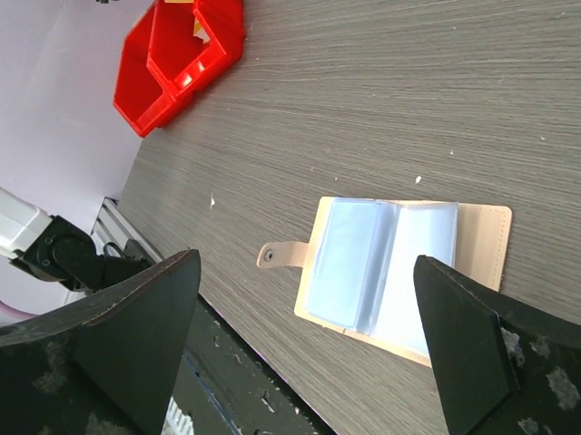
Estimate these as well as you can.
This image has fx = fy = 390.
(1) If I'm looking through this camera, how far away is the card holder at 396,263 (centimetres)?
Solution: 26.4 centimeters
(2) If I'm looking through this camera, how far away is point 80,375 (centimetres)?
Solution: 7.7 centimeters
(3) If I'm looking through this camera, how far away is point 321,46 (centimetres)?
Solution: 40.3 centimeters
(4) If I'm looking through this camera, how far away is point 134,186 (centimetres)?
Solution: 69.1 centimeters
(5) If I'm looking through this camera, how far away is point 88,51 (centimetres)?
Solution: 68.1 centimeters
